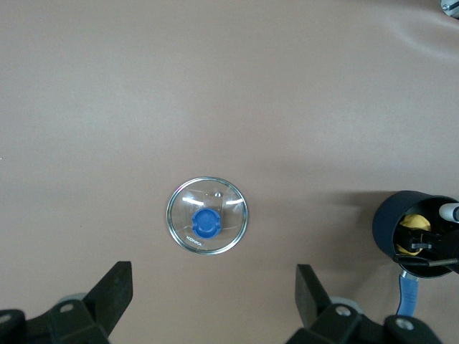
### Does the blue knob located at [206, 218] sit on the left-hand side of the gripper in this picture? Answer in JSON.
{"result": true}

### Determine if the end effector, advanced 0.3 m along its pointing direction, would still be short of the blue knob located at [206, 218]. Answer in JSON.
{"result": true}

